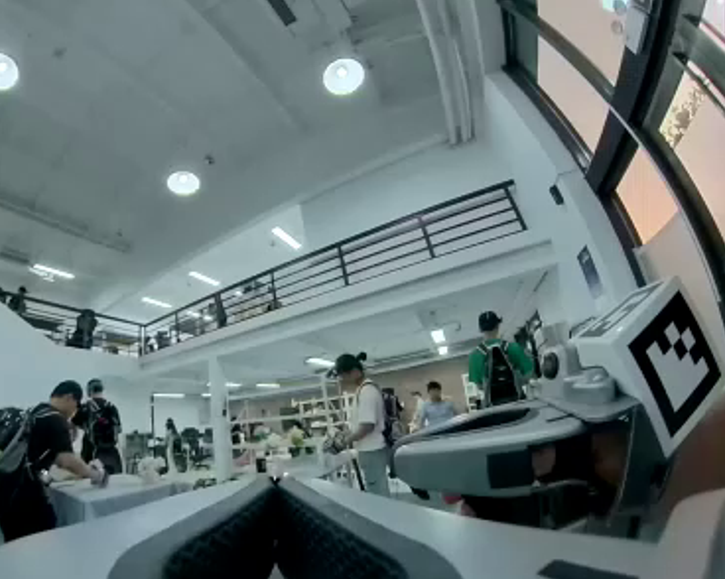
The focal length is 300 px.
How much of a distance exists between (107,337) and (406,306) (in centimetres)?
741.9

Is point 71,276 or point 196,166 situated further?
point 71,276

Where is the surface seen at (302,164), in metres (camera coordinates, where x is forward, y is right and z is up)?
(6.386, -1.216, 2.792)

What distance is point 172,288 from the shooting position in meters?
9.193

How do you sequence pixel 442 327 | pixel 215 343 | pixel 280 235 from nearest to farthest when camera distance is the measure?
pixel 215 343, pixel 442 327, pixel 280 235

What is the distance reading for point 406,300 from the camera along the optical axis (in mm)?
4707

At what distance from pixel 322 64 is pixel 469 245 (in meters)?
4.026

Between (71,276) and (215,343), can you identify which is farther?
(71,276)

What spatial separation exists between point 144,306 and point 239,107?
8638 millimetres

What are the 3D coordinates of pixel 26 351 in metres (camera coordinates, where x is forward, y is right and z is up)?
(2.554, -4.882, -0.767)

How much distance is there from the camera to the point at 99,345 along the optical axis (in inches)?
224.41

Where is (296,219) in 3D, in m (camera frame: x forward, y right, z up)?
(7.839, -1.696, 1.901)

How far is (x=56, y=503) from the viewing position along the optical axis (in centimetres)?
101.0

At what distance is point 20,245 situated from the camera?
4.984 meters

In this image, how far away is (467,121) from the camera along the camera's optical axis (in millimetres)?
5202

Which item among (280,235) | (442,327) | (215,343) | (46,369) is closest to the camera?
(46,369)

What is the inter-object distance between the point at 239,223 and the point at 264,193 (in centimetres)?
102.7

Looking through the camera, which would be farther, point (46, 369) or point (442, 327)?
point (442, 327)

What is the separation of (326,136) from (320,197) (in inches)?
53.27

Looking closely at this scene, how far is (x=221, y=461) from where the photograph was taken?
14.874 ft

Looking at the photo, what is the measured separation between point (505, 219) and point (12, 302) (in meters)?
9.873

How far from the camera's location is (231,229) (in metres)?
7.056

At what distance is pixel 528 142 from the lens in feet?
12.994
